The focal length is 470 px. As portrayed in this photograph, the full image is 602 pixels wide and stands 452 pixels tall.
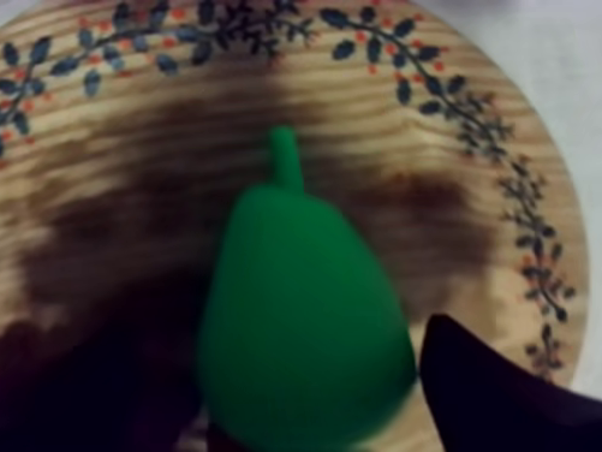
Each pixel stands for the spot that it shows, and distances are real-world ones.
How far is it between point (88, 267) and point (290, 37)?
9.5 cm

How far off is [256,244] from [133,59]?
2.48 inches

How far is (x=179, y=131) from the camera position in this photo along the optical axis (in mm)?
131

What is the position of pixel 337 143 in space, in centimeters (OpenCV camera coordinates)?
(1.1, -2.5, 14.0)

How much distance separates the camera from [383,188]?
148 mm

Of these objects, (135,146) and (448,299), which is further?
(448,299)

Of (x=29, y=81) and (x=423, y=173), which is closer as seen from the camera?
(x=29, y=81)

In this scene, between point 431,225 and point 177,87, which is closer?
point 177,87

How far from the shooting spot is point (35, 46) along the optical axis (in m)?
0.111

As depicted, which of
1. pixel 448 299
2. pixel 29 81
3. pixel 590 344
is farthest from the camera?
pixel 590 344

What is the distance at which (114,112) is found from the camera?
12.4cm

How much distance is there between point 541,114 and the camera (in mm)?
155

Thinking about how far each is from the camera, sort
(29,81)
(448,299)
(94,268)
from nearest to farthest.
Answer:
(29,81) < (94,268) < (448,299)

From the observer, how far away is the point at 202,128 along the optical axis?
0.433 feet

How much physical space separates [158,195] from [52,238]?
0.038 m

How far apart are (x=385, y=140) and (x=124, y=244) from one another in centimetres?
8.8

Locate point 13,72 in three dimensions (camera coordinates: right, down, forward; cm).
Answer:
(-8.4, -4.5, 11.2)

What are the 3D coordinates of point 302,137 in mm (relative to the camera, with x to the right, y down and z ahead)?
(0, -26, 138)

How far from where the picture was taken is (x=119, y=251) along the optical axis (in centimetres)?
14.0

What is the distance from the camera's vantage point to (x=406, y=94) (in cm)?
13.7

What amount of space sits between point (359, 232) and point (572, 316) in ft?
0.343

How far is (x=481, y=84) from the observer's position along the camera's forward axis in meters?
0.138

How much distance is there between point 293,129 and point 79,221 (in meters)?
0.072
